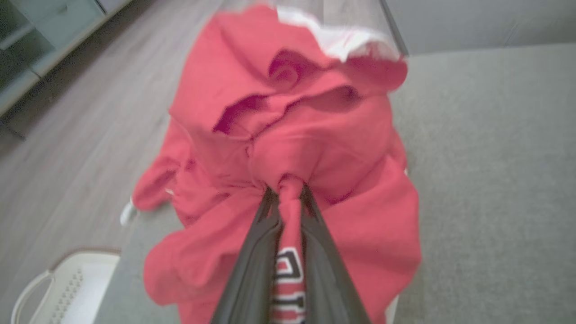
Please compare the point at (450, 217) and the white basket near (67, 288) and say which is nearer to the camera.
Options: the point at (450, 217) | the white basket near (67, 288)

the point at (450, 217)

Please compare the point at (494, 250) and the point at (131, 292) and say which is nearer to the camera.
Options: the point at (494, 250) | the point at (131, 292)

the point at (494, 250)

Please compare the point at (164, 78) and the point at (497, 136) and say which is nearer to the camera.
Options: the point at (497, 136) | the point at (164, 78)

the point at (497, 136)

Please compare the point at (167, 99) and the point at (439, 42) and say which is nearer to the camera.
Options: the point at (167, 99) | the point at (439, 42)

the point at (439, 42)

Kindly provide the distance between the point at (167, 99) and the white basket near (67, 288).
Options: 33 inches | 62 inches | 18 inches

33 inches

